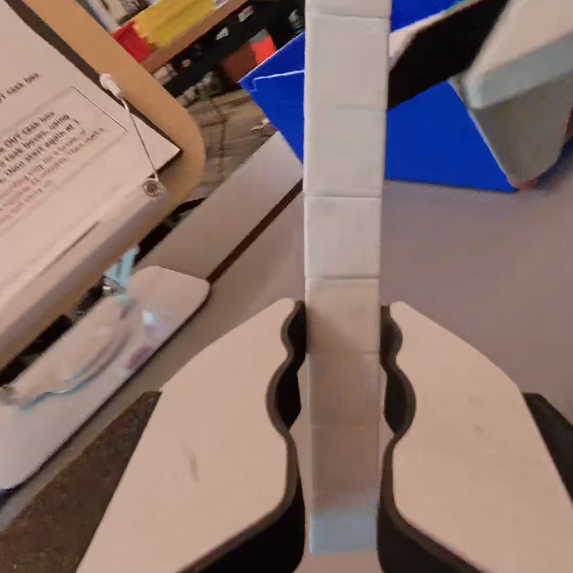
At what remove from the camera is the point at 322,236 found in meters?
0.125

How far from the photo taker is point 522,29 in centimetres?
9.5

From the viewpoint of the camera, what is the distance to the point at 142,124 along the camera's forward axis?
384 millimetres

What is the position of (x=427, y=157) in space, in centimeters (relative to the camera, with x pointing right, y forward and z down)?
(10.3, 35.7, -9.0)

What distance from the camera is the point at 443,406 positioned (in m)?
0.085

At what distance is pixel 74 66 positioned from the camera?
387mm

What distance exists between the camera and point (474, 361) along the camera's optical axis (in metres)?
0.096

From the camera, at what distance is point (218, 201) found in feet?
1.997

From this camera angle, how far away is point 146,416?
0.089 metres

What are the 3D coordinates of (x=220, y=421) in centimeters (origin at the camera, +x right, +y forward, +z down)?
(-1.1, 8.6, 2.4)

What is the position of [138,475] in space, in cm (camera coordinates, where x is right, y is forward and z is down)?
(-2.3, 7.7, 3.0)

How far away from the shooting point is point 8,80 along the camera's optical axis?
0.368 meters

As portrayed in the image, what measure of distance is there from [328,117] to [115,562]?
0.335 ft
